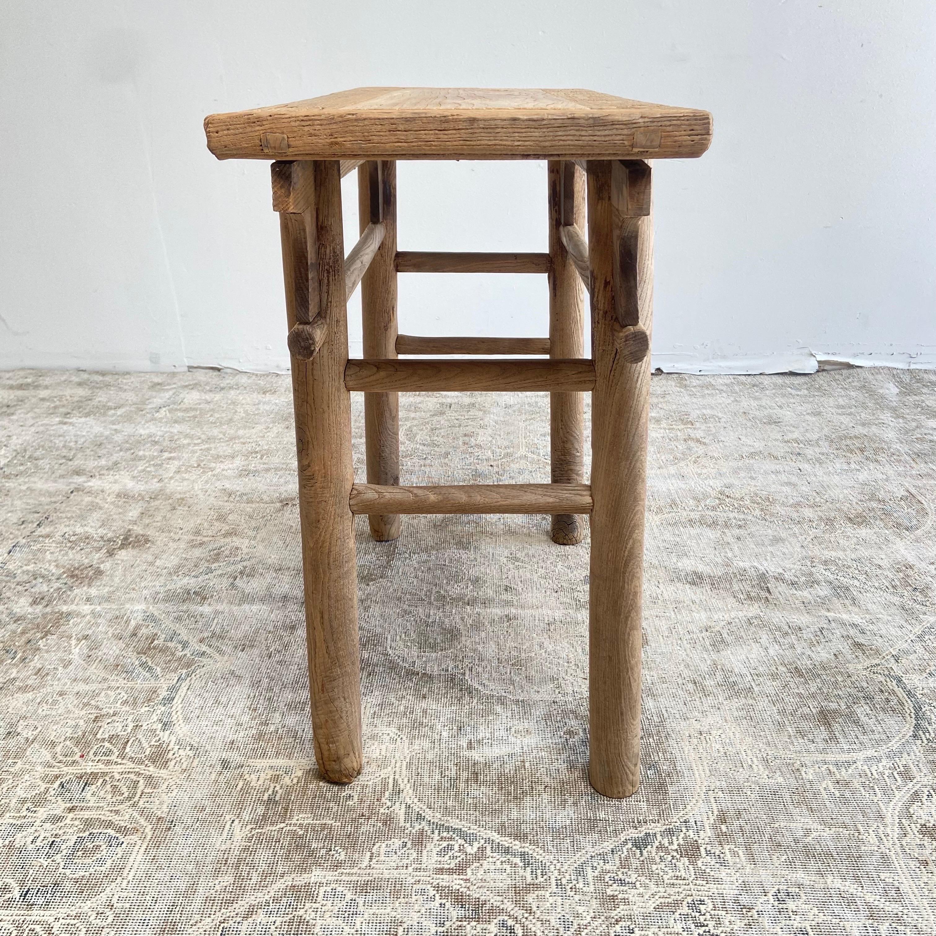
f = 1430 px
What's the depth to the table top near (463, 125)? It's about 1.42 m away.
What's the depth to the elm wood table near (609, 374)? It's about 1.62 m away.
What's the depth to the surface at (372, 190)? It's about 2.14 m away.
